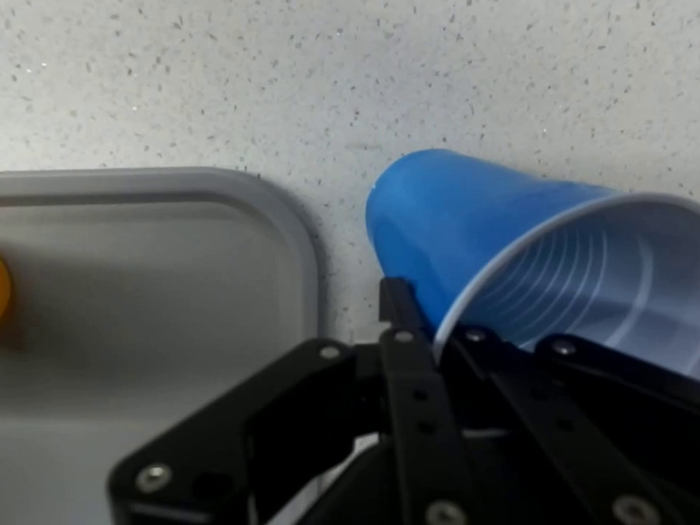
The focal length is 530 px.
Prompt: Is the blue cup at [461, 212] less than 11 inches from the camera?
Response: yes

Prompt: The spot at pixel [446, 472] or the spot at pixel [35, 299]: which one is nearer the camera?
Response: the spot at pixel [446, 472]

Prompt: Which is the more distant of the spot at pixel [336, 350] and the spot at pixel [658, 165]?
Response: the spot at pixel [658, 165]

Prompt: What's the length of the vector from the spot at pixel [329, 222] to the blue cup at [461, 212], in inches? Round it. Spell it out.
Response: five inches

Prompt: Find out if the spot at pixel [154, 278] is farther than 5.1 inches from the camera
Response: yes

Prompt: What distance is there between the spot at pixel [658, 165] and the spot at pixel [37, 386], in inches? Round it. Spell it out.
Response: fourteen inches

